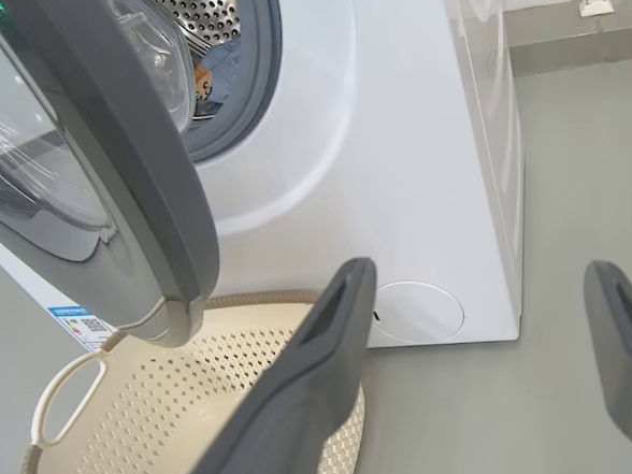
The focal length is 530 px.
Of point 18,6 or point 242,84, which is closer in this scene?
point 18,6

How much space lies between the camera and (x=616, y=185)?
2.262 ft

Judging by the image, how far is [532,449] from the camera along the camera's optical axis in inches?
18.28

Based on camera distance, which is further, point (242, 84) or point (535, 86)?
point (535, 86)

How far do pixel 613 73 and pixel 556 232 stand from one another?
0.517 metres

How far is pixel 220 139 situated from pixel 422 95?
204 mm

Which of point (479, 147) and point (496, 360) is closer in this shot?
point (479, 147)

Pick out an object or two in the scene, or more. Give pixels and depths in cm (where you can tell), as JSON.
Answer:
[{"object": "washing machine", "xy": [377, 125], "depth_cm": 43.4}, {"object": "blue label sticker", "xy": [83, 325]}, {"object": "cream basket", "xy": [185, 416], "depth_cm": 69.7}]

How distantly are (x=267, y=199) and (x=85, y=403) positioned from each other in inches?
11.22

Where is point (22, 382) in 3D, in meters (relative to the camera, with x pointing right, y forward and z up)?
(-0.391, 0.859, -0.195)

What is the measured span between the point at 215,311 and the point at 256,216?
131 mm

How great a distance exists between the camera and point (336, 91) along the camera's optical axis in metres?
0.444

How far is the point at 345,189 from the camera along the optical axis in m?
0.490

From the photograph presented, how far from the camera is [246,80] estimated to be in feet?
1.516

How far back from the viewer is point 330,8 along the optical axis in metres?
0.397

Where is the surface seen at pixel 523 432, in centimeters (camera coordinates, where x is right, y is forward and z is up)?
(19.2, 48.0, -18.6)

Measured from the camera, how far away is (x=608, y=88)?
0.907m

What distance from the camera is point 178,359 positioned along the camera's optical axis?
0.677 metres
